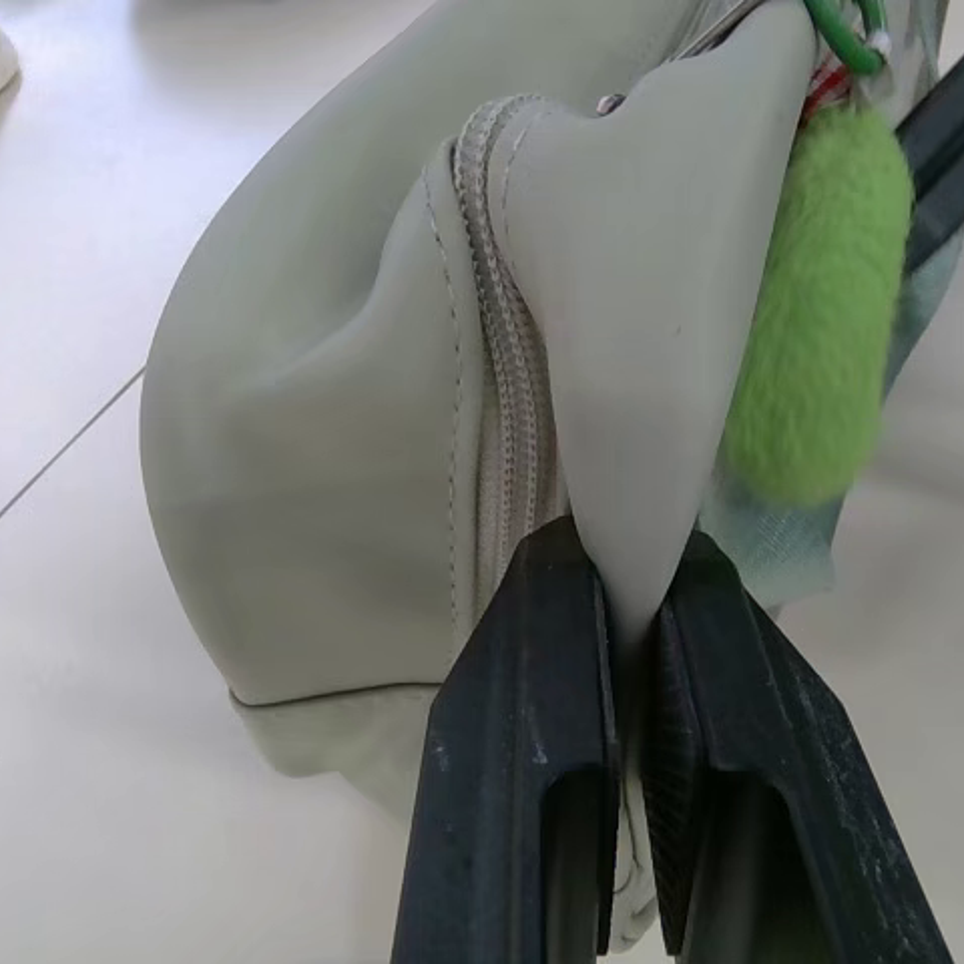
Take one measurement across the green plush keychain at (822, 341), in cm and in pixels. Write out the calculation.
Physical span ≈ 5.0 cm
Endpoints: (783, 505), (877, 114)
Span in the image = √((877 − 783)² + (505 − 114)²) = 402 px
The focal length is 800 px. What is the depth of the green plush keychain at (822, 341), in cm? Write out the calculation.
Depth = focal length × physical span / span in the image = 800 × 5.0 / 402 = 10.0 cm
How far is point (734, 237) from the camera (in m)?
0.076
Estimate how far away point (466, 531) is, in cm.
10.3
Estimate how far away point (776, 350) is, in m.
0.092
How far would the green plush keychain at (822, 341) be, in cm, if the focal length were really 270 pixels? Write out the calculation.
Depth = focal length × physical span / span in the image = 270 × 5.0 / 402 = 3.4 cm
